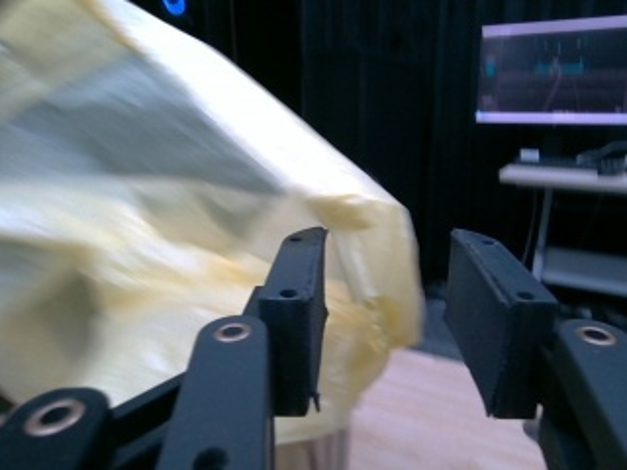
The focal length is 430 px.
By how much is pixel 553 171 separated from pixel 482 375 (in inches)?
59.76

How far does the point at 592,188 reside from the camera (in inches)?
48.09

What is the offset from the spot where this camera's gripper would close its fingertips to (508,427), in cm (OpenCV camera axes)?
(19.1, 20.1, 32.7)

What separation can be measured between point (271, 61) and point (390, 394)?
119.5 centimetres

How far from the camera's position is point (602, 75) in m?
1.416

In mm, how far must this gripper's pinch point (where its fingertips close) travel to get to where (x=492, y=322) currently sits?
41

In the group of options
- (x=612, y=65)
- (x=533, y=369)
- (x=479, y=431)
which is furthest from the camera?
(x=612, y=65)

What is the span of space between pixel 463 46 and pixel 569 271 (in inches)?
42.90

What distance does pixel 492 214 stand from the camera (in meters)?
1.953

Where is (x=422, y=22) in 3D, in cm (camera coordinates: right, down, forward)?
(51.1, -99.4, 194.7)

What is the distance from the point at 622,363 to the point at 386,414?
1.504 ft

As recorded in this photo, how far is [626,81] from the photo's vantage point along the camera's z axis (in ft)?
4.541

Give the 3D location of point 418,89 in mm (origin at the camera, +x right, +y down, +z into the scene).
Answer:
(468, -648, 1855)

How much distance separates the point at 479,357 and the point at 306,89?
4.771 ft

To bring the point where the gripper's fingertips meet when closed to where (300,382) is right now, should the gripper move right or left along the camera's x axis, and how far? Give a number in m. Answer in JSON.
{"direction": "left", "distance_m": 0.021}

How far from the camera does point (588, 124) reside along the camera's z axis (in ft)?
4.863

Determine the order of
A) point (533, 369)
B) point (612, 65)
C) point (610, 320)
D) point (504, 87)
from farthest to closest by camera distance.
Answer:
point (610, 320) → point (504, 87) → point (612, 65) → point (533, 369)

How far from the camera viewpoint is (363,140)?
1.533 meters

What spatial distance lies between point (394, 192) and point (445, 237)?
19.15 inches

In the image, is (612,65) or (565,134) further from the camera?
(565,134)

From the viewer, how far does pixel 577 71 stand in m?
1.454

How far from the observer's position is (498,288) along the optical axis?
74mm

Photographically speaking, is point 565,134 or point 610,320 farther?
point 610,320

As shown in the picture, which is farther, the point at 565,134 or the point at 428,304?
the point at 428,304

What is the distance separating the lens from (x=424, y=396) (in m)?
0.498

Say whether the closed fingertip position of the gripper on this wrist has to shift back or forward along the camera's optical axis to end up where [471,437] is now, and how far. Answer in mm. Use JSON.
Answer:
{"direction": "forward", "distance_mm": 320}

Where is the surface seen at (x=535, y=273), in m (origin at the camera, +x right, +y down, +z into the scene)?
(0.910, 0.157, 1.664)
